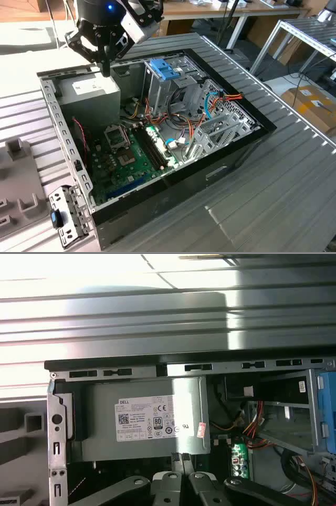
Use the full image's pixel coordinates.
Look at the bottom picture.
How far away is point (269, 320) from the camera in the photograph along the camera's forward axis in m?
0.382

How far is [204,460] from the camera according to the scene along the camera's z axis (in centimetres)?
34.3

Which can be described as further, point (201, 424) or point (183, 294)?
point (183, 294)

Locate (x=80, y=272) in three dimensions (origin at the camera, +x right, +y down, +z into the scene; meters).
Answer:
(-0.162, -0.203, 0.379)

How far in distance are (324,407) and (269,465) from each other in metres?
0.195

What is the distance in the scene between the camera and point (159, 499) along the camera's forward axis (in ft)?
0.288

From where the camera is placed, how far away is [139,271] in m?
0.382

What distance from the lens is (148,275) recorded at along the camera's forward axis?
38.1cm

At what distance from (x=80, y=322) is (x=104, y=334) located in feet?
0.159

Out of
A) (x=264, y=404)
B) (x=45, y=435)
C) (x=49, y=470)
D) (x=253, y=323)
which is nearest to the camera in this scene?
(x=49, y=470)

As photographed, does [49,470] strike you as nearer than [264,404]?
Yes

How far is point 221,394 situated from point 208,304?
6.58 inches

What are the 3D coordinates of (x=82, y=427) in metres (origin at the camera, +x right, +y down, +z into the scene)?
(-0.082, 0.043, 0.199)

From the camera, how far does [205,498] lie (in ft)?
0.284

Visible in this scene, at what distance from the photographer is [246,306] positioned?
382 millimetres

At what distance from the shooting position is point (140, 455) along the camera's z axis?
206 millimetres

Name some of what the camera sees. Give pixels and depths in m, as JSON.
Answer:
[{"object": "power-supply box", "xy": [146, 416], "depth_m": 0.208}]

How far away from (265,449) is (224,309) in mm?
263
